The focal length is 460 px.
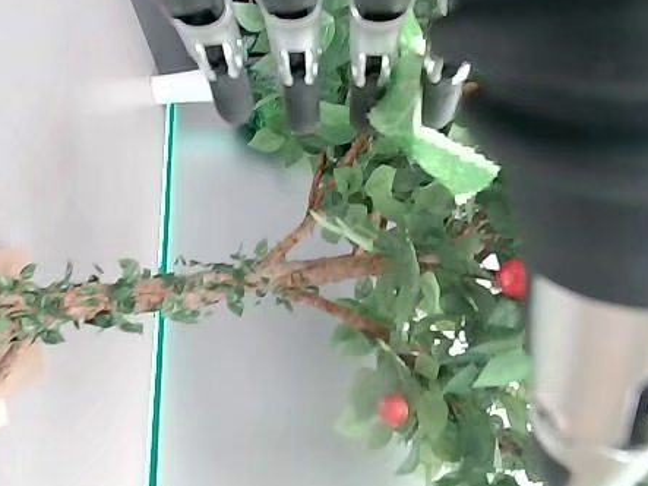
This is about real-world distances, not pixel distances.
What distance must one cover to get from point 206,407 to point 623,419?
0.960 metres

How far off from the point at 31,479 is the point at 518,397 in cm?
61.6

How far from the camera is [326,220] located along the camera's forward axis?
1.717 ft

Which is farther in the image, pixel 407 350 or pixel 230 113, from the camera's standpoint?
pixel 407 350

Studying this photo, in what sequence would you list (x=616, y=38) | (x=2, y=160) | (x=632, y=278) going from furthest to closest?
(x=2, y=160) → (x=632, y=278) → (x=616, y=38)

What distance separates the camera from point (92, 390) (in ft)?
2.613

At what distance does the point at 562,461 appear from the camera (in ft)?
0.444

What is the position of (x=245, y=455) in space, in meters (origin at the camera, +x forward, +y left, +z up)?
(0.911, 0.158, -0.429)

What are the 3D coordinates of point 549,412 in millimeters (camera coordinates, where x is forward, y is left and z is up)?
(130, -66, -50)

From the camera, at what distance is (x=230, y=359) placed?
1011 mm

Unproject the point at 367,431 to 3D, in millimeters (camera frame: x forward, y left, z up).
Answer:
(481, -47, -203)

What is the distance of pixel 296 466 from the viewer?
890mm

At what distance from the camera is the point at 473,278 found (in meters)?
0.478

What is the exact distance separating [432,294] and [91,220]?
0.709m

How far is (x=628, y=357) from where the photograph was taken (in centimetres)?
10.5

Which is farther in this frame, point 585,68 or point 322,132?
point 322,132

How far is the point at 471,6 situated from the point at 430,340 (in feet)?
1.423

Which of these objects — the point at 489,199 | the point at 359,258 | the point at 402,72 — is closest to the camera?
the point at 402,72

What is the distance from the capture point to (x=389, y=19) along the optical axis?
15.7cm

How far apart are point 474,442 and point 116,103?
1.065 metres

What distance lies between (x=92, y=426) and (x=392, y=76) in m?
0.813

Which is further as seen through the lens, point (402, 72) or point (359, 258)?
point (359, 258)

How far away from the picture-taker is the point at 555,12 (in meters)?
0.074
